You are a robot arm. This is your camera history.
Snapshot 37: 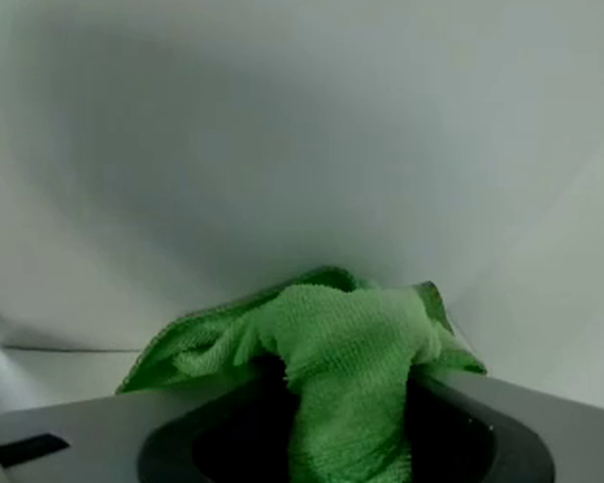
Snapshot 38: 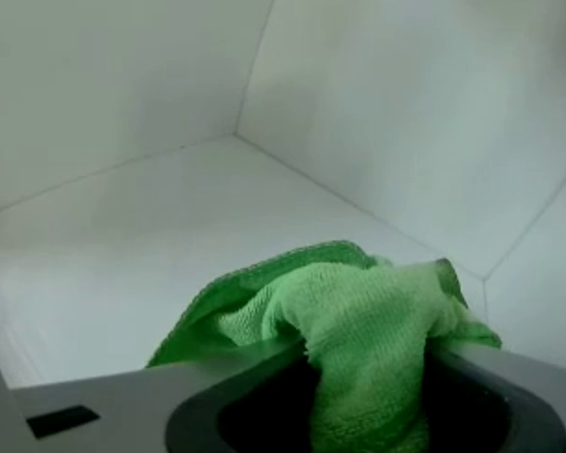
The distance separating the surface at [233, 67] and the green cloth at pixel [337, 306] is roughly twenty centimetres.
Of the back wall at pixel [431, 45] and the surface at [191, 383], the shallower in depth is the surface at [191, 383].
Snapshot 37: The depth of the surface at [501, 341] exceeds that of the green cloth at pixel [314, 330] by nine centimetres.
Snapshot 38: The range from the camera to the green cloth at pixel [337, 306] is seven centimetres.
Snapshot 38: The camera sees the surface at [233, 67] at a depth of twenty centimetres.
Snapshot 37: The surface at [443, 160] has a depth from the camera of nine centimetres.
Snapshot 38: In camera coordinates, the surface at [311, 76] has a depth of nineteen centimetres.
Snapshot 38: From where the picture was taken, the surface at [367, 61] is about seventeen centimetres away.
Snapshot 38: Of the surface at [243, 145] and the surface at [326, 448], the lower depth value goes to the surface at [326, 448].
